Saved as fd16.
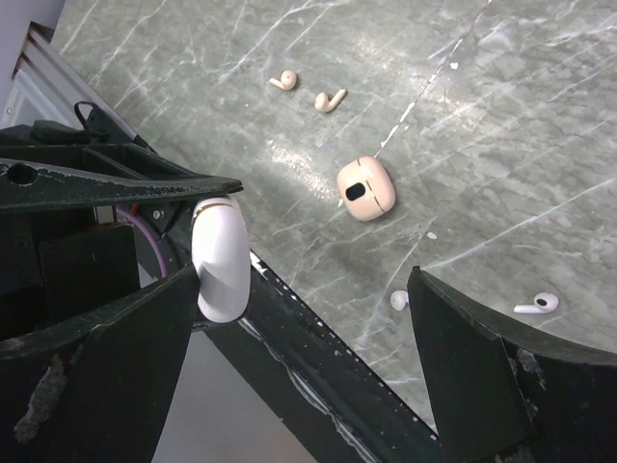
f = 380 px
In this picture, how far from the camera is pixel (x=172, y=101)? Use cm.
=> 45.1 centimetres.
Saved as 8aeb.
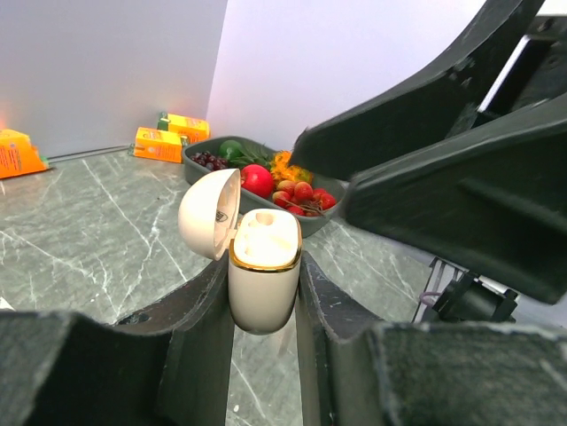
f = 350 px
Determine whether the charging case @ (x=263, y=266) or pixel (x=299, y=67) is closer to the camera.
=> The charging case @ (x=263, y=266).
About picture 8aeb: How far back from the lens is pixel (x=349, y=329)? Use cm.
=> 6.9 centimetres.
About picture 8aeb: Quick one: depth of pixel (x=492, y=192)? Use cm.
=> 10.0 centimetres.
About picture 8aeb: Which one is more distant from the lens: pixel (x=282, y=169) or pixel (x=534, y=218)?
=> Pixel (x=282, y=169).
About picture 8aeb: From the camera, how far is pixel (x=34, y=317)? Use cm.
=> 3.5 centimetres.
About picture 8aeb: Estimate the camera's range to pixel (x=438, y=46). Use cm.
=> 65.7 centimetres.
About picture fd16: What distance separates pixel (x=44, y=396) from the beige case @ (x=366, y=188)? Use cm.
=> 28.3 centimetres.
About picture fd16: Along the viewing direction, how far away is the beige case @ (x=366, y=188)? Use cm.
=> 32.7 centimetres.
